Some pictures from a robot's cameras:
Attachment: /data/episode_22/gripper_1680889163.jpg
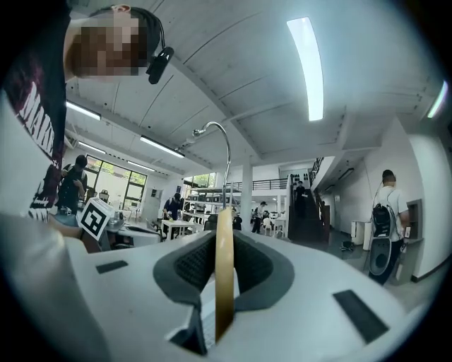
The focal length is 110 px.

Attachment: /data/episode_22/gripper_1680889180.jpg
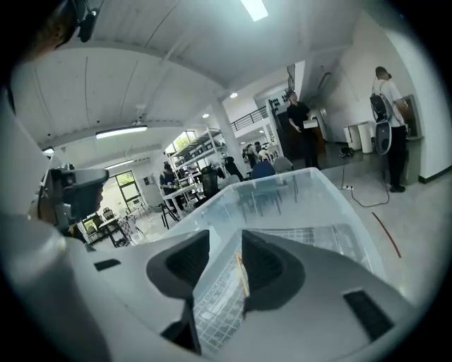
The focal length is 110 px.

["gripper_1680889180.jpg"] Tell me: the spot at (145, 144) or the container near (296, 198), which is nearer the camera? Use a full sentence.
Looking at the spot at (145, 144) and the container near (296, 198), the camera sits closer to the container near (296, 198).
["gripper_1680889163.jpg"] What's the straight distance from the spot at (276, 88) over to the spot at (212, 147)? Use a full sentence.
The real-world distance between the spot at (276, 88) and the spot at (212, 147) is approximately 2.01 metres.
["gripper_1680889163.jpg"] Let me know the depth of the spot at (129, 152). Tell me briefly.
The spot at (129, 152) sits 3.03 metres from the camera.
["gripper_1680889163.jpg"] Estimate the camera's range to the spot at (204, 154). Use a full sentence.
The image puts the spot at (204, 154) at a depth of 3.23 metres.
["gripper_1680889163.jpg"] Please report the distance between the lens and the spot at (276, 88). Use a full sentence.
From the look of it, the spot at (276, 88) is 1.10 metres from the camera.
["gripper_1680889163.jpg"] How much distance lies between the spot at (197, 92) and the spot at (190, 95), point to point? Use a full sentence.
The real-world distance between the spot at (197, 92) and the spot at (190, 95) is approximately 0.28 metres.
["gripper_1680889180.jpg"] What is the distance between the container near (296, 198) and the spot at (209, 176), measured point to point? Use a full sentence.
The distance from the container near (296, 198) to the spot at (209, 176) is 2.11 metres.
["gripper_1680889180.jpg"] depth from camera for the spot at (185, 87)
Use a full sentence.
In camera coordinates, the spot at (185, 87) has a depth of 1.76 metres.
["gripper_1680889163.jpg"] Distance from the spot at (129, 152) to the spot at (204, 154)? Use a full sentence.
The distance of the spot at (204, 154) from the spot at (129, 152) is about 2.82 metres.
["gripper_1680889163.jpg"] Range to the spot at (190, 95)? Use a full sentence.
Seen from the camera, the spot at (190, 95) lies at a depth of 1.33 metres.
